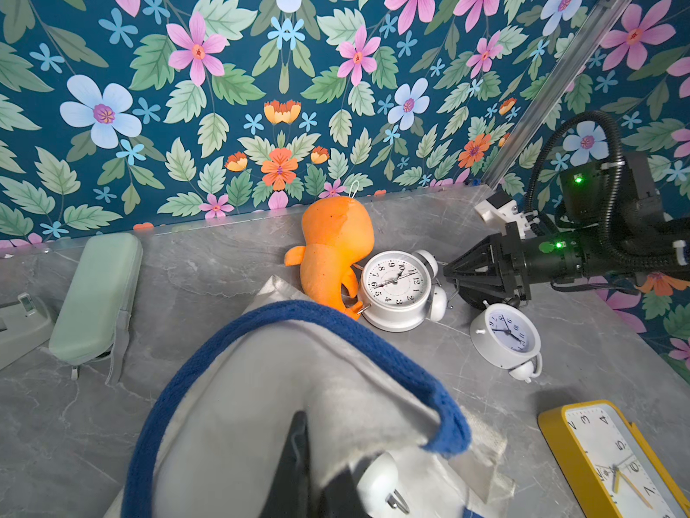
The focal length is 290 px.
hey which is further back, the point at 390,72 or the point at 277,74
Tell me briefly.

That would be the point at 390,72.

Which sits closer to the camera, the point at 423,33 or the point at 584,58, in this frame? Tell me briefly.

It's the point at 423,33.

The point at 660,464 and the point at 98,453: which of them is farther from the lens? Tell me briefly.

The point at 660,464 is farther.

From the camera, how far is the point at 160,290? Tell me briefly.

The depth is 414mm.

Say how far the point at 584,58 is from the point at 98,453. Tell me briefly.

Somewhere around 964mm.

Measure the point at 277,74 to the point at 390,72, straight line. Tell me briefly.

Around 194mm.

